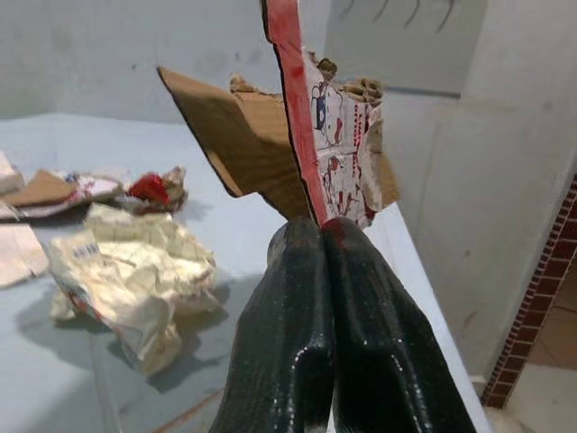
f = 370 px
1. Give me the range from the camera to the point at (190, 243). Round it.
Close to 28cm.
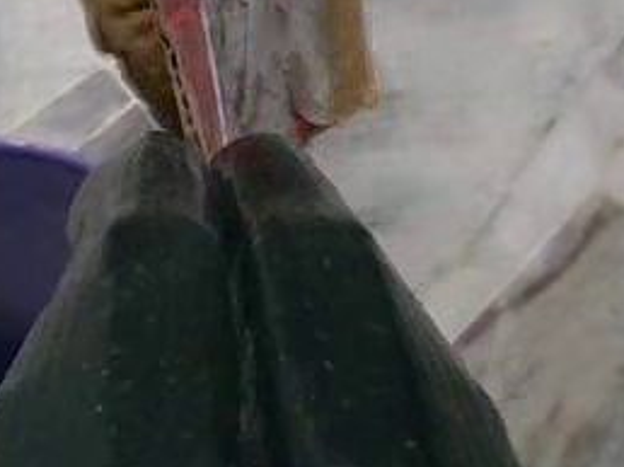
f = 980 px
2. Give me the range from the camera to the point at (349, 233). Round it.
Close to 7cm.
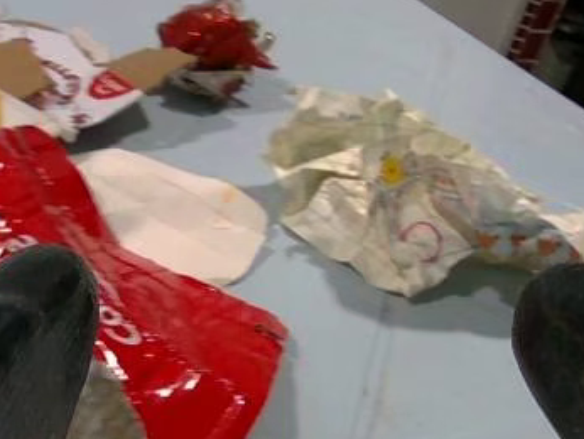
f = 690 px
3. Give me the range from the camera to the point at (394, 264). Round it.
Close to 26cm.
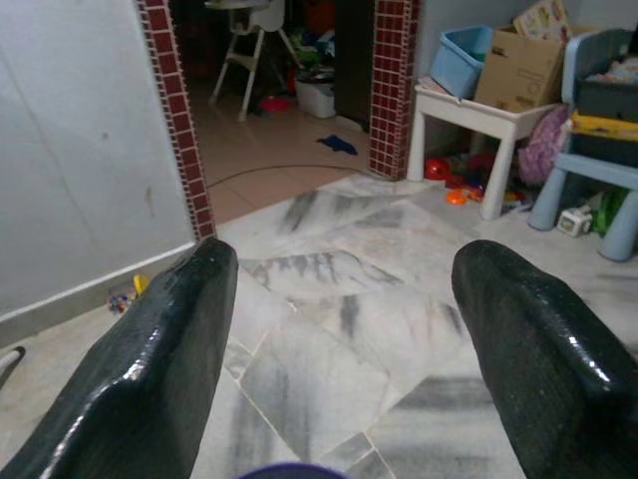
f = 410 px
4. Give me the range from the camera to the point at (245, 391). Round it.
Close to 96cm.
